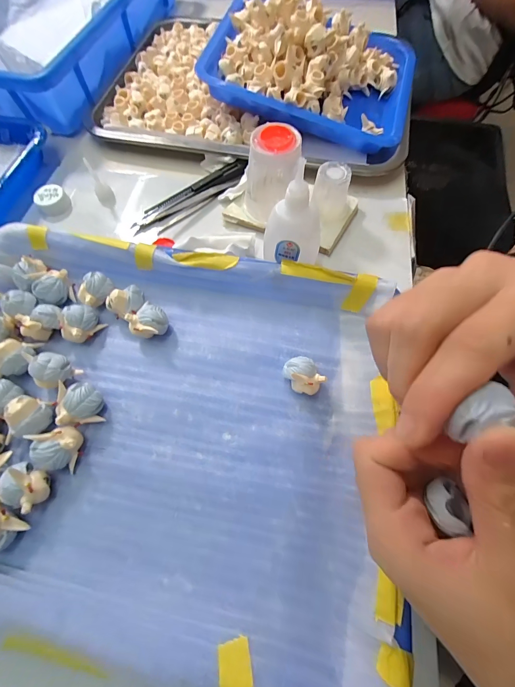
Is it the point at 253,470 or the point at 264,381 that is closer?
the point at 253,470

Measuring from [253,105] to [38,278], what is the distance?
26.6 cm

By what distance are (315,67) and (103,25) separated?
0.859 feet

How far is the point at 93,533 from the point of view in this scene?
7.27 inches

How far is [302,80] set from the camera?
1.036 ft

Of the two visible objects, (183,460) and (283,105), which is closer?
(183,460)

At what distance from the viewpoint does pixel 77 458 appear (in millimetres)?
199

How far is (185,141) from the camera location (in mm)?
311

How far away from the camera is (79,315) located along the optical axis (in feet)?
0.731

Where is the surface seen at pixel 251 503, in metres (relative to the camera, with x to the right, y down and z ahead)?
(-0.004, 0.103, 0.189)

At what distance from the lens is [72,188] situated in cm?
31.2

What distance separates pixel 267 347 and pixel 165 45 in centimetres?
43.7

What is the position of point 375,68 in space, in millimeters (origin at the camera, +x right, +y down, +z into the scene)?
(134, -314, 337)

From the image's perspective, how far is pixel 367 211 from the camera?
0.943 feet

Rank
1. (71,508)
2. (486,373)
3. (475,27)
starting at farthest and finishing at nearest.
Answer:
(475,27), (71,508), (486,373)

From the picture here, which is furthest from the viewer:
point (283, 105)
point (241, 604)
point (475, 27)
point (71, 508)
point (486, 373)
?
point (475, 27)

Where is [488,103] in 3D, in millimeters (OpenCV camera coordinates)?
(610, -635, 780)

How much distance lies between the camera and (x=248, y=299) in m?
0.248

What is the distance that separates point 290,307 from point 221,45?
300 mm

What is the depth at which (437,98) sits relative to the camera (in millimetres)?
786

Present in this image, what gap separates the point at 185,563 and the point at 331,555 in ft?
0.287

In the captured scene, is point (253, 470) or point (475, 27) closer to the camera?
point (253, 470)

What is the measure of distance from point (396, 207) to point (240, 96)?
192 mm
